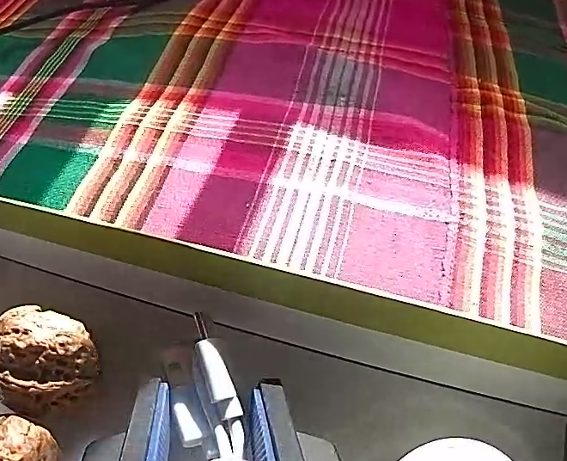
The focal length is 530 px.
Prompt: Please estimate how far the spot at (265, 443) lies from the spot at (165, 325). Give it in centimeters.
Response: 6.0 cm

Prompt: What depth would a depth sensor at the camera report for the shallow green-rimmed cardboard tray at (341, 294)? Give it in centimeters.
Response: 11.5 cm

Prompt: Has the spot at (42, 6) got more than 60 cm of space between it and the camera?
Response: No

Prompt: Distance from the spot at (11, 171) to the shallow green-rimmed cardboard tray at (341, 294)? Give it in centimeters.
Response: 14.0 cm

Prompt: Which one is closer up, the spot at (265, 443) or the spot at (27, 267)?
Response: The spot at (265, 443)

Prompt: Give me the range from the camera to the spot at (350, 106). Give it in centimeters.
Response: 19.9 cm

